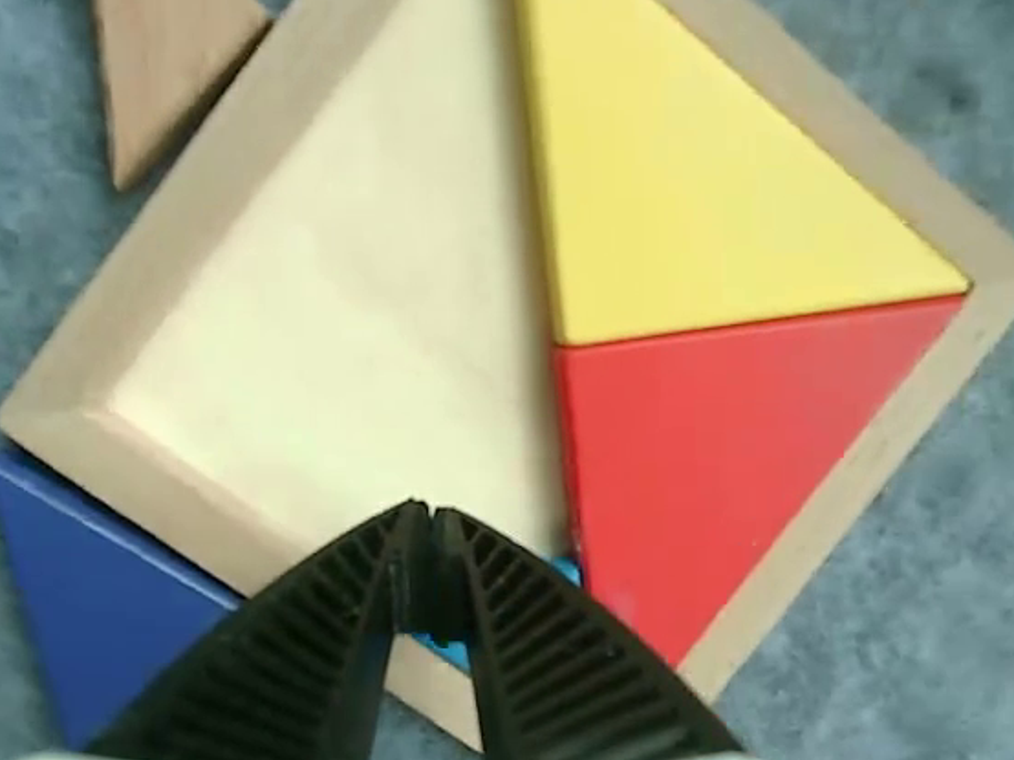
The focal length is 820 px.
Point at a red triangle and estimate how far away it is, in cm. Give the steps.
Pixel: (722, 444)
Opposite edges: (636, 339), (818, 483)
Apparent span = sqrt((818 - 636)^2 + (483 - 339)^2) = 232 px
Physical span ≈ 4.0 cm
Depth = focal length * physical span / apparent span = 820 * 4.0 / 232 = 14.1 cm
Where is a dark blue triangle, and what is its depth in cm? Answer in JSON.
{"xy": [79, 574], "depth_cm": 12.7}
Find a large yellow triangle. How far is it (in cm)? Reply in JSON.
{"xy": [703, 169], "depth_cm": 12.8}
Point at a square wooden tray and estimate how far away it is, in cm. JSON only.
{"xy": [61, 418], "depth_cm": 12.4}
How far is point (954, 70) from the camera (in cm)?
14.1
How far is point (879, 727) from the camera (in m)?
0.152
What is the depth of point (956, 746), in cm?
15.4
